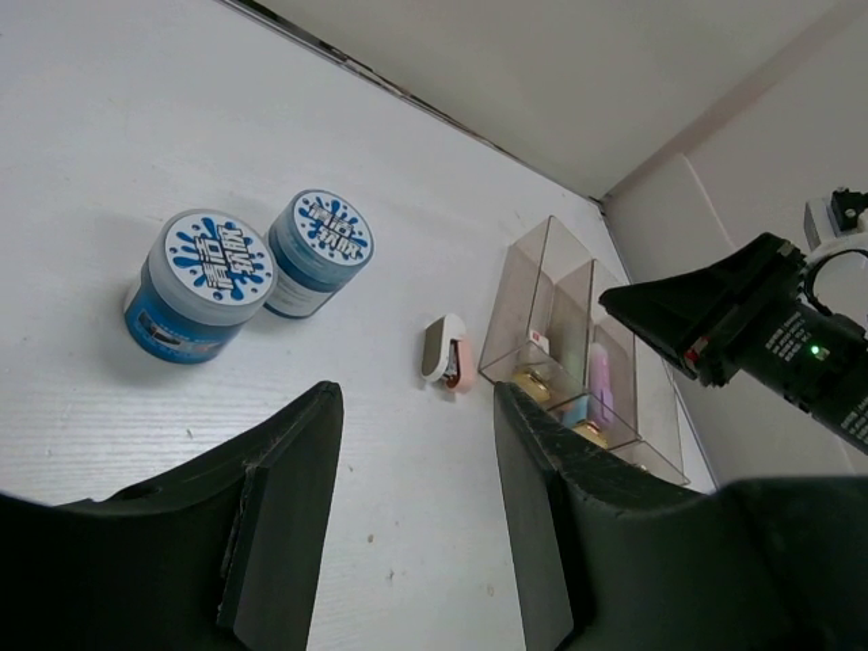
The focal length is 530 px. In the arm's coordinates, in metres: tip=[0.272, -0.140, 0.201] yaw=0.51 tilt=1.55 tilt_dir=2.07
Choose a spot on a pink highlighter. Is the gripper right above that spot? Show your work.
Pink highlighter: pixel (601, 410)
Spot straight below the gripper: (188, 545)
Offset right in the image ≈ 0.315 m
Offset up in the image ≈ 0.165 m
Image right, in the arm's axes = (cos(yaw), sin(yaw)) = (cos(0.51), sin(0.51)) = (0.873, 0.488)
Image up, in the arm's axes = (-sin(yaw), cos(yaw)) = (-0.488, 0.873)
Move = offset right * image right + offset up * image up = 0.315 * (0.873, 0.488) + 0.165 * (-0.488, 0.873) = (0.194, 0.298) m
Target = tip + move = (0.272, -0.140) + (0.194, 0.298) = (0.466, 0.158) m
Length of the move = sqrt(0.194^2 + 0.298^2) = 0.356 m
Lined up (within 0.02 m)? 0.356 >= 0.02, so no
